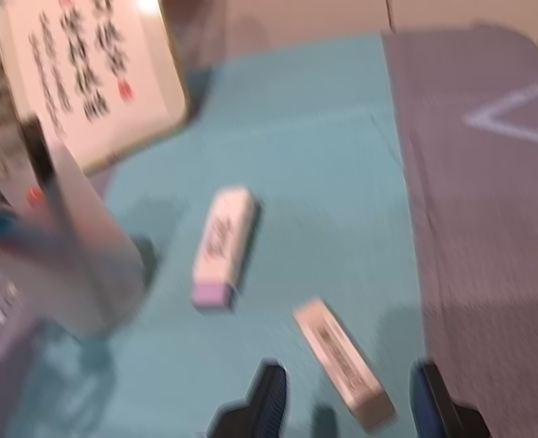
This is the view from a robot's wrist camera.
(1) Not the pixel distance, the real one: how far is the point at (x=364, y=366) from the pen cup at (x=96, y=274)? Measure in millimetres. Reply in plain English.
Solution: My estimate is 146 millimetres.
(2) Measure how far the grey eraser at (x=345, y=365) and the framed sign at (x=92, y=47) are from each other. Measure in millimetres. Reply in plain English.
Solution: ~370 millimetres
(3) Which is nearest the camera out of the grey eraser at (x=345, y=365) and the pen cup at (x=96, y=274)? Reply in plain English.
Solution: The grey eraser is closer.
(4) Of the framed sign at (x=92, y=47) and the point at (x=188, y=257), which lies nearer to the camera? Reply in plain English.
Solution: the point at (x=188, y=257)
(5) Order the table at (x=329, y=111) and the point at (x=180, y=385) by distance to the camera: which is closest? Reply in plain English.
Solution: Pretty sure it's the point at (x=180, y=385).
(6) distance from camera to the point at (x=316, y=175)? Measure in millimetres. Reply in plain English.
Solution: It's about 257 millimetres away.
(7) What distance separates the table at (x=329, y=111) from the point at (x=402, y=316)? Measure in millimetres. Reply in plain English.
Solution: Straight line: 192 millimetres.
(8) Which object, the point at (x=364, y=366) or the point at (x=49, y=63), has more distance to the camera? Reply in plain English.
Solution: The point at (x=49, y=63) lies farther out.
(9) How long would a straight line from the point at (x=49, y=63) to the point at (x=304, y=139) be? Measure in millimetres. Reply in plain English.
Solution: Estimated: 289 millimetres.
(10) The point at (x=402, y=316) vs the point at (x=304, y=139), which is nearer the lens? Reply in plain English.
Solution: The point at (x=402, y=316) is nearer the lens.
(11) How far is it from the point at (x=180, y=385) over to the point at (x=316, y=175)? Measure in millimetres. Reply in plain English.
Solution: approx 152 millimetres
